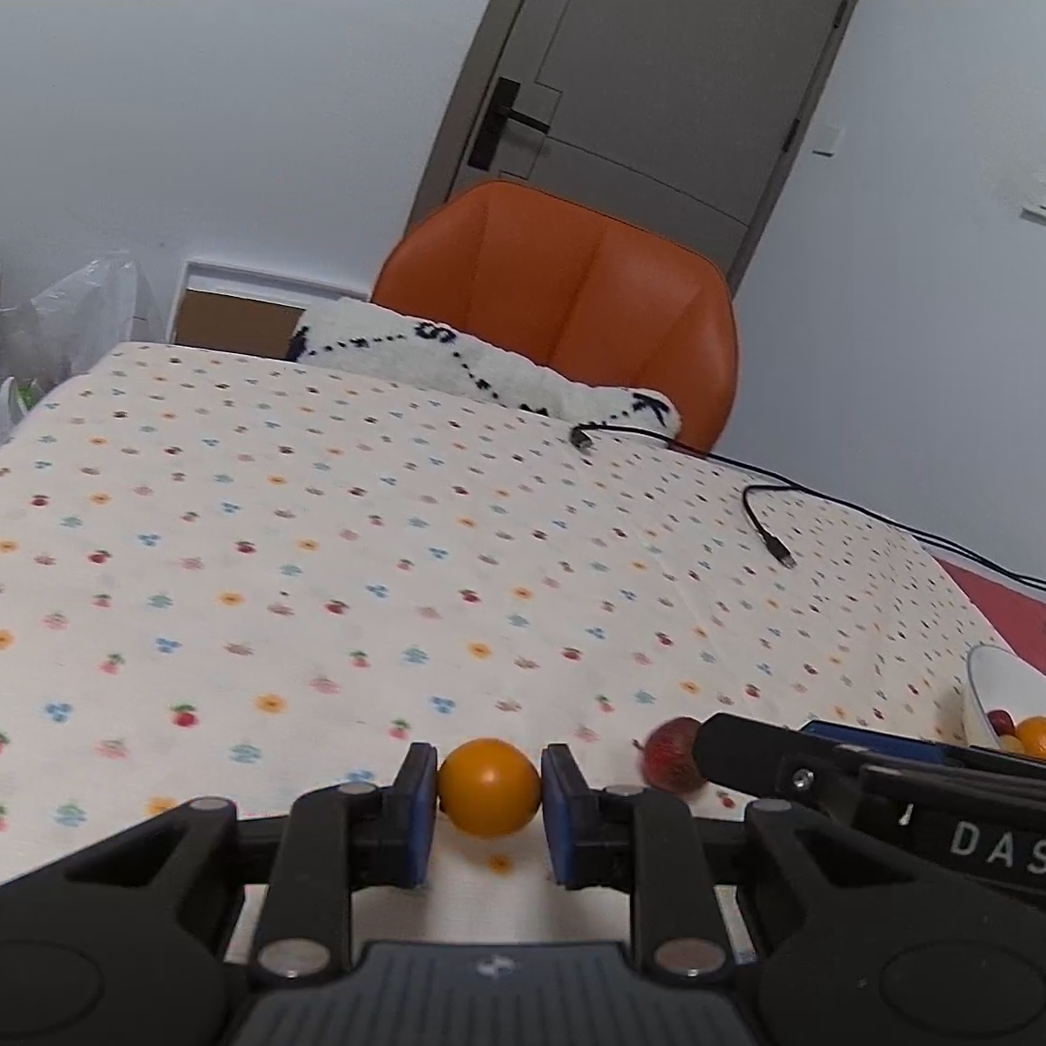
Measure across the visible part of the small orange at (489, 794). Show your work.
True size ≈ 2.2 cm
Opposite edges: (489, 738), (489, 839)
Size in pixels = 839 − 738 = 101 px
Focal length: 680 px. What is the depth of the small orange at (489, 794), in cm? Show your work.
Distance = focal length × true size ÷ size in pixels = 680 × 2.2 ÷ 101 = 14.8 cm
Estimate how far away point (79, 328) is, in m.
1.116
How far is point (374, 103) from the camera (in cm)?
119.3
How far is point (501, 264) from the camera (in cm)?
80.5
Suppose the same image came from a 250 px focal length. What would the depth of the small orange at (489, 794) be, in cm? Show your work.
Distance = focal length × true size ÷ size in pixels = 250 × 2.2 ÷ 101 = 5.4 cm
